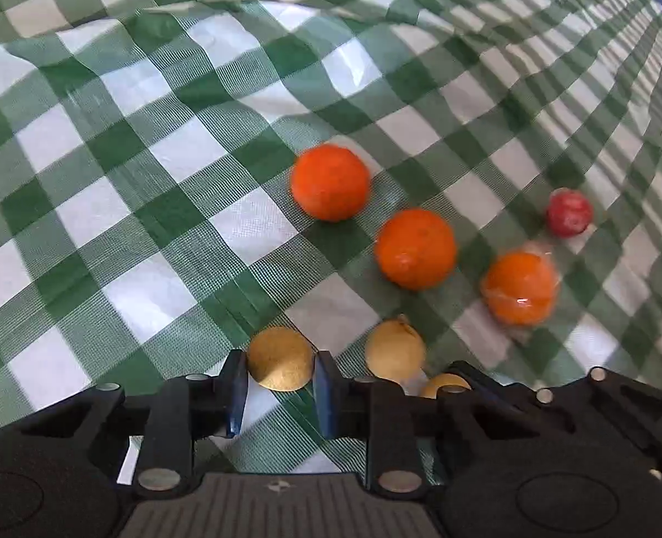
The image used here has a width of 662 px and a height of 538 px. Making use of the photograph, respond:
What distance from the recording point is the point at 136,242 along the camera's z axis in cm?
17.5

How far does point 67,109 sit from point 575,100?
1.273 feet

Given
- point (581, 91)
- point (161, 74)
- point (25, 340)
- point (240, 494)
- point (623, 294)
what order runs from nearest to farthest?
point (240, 494)
point (25, 340)
point (161, 74)
point (623, 294)
point (581, 91)

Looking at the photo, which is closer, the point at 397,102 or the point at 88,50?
the point at 88,50

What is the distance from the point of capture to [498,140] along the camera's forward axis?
252 mm

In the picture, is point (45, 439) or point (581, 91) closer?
point (45, 439)

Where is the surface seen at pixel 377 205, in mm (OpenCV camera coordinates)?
(24, -32, 208)

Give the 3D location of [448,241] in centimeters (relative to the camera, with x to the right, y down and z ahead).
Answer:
(5.4, -1.2, 18.3)

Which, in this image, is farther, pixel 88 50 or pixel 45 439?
pixel 88 50

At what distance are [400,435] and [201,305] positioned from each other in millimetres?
120

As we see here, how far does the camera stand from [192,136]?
0.203 m

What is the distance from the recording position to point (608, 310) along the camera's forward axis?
216 millimetres

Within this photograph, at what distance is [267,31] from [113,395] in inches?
8.51

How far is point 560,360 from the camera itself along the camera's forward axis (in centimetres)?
19.8

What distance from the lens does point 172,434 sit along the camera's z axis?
0.234 feet

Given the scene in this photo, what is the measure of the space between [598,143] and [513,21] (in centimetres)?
14.4

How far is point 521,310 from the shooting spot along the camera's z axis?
0.602 ft

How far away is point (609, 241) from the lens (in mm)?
228

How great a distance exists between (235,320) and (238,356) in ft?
0.151

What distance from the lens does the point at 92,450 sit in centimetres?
6.2

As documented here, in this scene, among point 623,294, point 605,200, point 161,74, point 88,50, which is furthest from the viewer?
point 605,200

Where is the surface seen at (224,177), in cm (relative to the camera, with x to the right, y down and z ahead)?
(-5.3, -4.6, 19.8)

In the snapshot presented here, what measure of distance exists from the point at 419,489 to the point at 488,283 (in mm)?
151
